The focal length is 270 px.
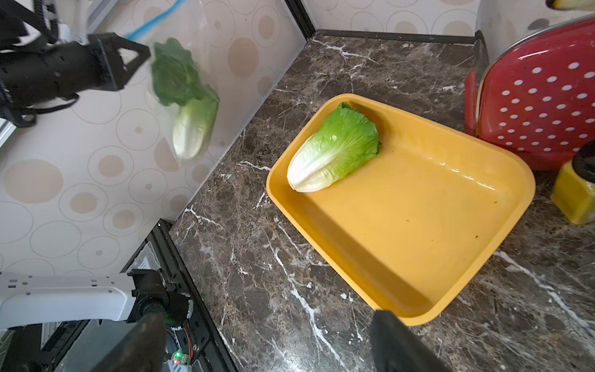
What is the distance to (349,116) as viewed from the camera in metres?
0.475

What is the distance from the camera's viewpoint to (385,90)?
587 mm

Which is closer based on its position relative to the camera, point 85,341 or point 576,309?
point 576,309

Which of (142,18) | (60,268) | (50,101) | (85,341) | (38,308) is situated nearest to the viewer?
(50,101)

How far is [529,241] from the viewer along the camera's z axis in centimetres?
37.6

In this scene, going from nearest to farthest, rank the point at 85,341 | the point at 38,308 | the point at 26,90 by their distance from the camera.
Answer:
the point at 26,90, the point at 38,308, the point at 85,341

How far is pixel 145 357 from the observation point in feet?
0.258

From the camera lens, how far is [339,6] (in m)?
0.716

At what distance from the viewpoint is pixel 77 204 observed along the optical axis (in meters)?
0.624

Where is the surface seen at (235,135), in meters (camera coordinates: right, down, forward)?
(-0.206, -0.155, 0.852)

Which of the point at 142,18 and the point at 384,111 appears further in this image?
the point at 142,18

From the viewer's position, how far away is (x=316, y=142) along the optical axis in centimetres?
49.2

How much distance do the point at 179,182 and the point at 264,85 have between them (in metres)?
0.396

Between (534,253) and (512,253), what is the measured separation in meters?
0.021

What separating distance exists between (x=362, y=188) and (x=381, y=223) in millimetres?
72

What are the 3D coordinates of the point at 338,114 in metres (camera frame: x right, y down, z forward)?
(0.069, -0.121, 0.485)

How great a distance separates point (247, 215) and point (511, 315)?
0.467 metres

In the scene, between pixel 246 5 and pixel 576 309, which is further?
pixel 246 5

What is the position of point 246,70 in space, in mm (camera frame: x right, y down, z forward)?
(-159, -329, 786)

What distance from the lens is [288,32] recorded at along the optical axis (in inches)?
32.75

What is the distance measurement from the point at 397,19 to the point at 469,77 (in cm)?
26.7

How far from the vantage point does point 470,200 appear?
421mm

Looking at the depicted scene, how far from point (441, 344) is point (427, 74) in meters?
0.437
